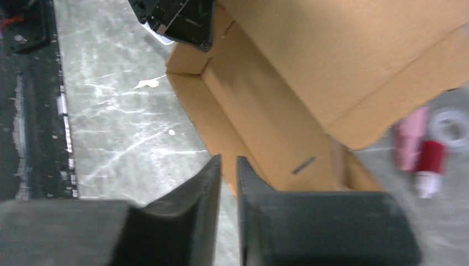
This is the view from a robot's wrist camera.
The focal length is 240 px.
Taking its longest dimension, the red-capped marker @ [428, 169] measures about 58 millimetres.
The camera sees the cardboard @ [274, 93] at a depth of 247 millimetres.
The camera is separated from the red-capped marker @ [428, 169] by 237 millimetres.
